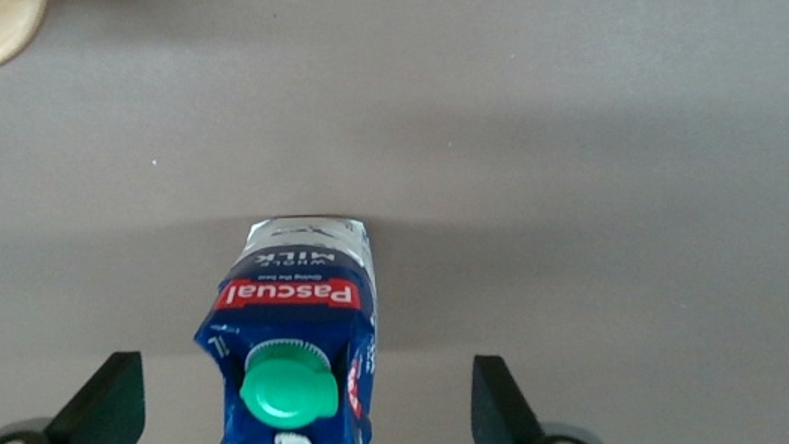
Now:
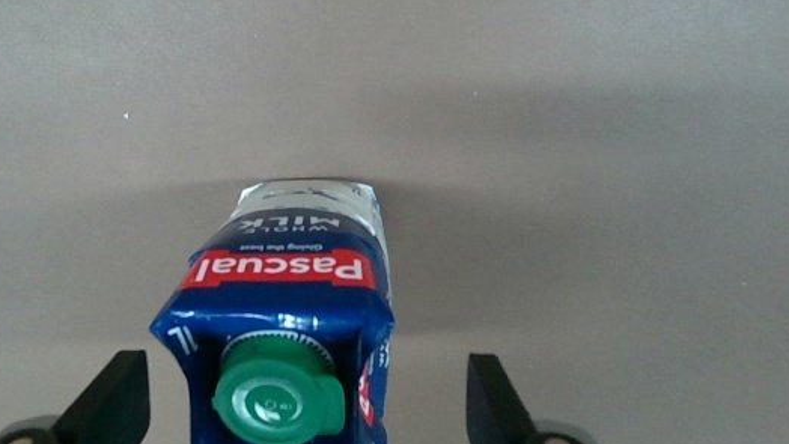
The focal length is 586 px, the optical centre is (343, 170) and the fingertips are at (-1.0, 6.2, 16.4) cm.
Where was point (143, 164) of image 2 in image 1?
[167, 203]
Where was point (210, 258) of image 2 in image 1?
[236, 285]
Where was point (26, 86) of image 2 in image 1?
[70, 137]
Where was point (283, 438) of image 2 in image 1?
[292, 420]
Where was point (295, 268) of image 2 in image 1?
[301, 293]
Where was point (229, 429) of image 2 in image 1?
[252, 414]
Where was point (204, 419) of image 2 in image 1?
[233, 405]
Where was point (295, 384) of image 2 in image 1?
[300, 380]
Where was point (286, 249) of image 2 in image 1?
[294, 278]
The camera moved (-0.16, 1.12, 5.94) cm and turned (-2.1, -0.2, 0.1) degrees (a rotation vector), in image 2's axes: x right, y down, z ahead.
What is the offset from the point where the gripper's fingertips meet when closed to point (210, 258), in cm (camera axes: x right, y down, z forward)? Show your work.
In image 1: (236, 285)
Lens distortion: small
With the camera's turn undone = (236, 285) rotated by (2.1, 0.2, -0.1) degrees = (239, 263)
Disparity in x = 239 - 210 = 29 px
Pixels from centre = 239 - 343 = -104 px
Depth = (focal length * move right - pixels from centre * move ahead) / disparity = (586 * (-0.16) - (-104) * 5.94) / 29 = (-93.76 - (-617.76)) / 29 = 524 / 29 = 18.1 cm
Right of the camera = (x - centre x) * depth / focal length = (210 - 343) * 18.1 / 586 = -4.1 cm
Down from the camera = (y - centre y) * depth / focal length = (258 - 170) * 18.1 / 586 = 2.7 cm
From the fingertips = (right, down, depth) - fingertips = (-4.1, 2.7, 18.1) - (-1.0, 6.2, 16.4) = (-3.1, -3.5, 1.7) cm
Between the fingers? no
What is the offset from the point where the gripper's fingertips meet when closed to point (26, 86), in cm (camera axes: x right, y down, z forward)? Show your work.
In image 1: (70, 137)
Lens distortion: small
With the camera's turn undone = (70, 137) rotated by (2.1, 0.2, -0.1) degrees = (72, 116)
Disparity in x = 72 - 26 = 46 px
Pixels from centre = 72 - 343 = -271 px
Depth = (focal length * move right - pixels from centre * move ahead) / disparity = (586 * (-0.16) - (-271) * 5.94) / 46 = (-93.76 - (-1609.74)) / 46 = 1515.98 / 46 = 33.0 cm
Right of the camera: about -18.0 cm
Down from the camera: about -4.8 cm
From the fingertips = (right, down, depth) - fingertips = (-18.0, -4.8, 33.0) - (-1.0, 6.2, 16.4) = (-17.0, -11.0, 16.6) cm
Between the fingers? no
